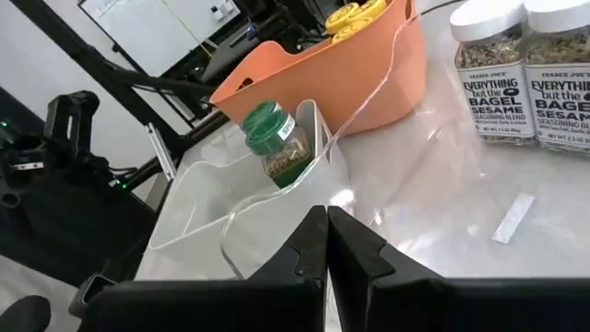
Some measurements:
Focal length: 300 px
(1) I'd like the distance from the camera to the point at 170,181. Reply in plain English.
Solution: In camera coordinates, the point at 170,181 has a depth of 67.8 centimetres.
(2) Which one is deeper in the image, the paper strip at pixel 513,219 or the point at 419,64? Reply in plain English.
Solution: For the point at 419,64 versus the paper strip at pixel 513,219, the deeper object is the point at 419,64.
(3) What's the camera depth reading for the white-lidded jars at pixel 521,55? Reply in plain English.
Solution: The white-lidded jars at pixel 521,55 appears at a camera distance of 18.4 centimetres.
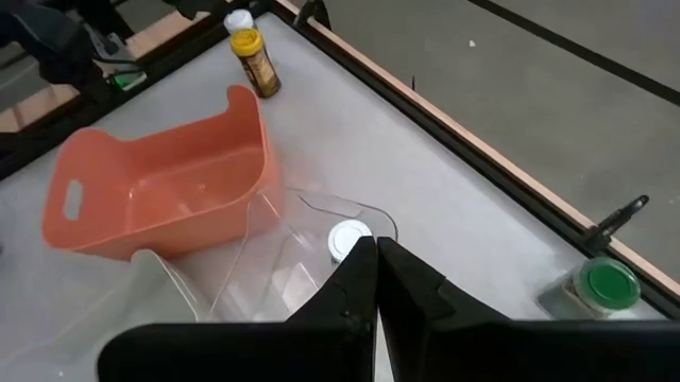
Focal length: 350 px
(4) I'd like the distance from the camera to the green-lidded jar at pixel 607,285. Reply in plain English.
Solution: In camera coordinates, the green-lidded jar at pixel 607,285 has a depth of 29.2 centimetres.
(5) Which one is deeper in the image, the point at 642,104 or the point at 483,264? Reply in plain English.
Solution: For the point at 483,264 versus the point at 642,104, the deeper object is the point at 642,104.
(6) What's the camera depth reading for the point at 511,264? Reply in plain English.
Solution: The point at 511,264 appears at a camera distance of 41.6 centimetres.
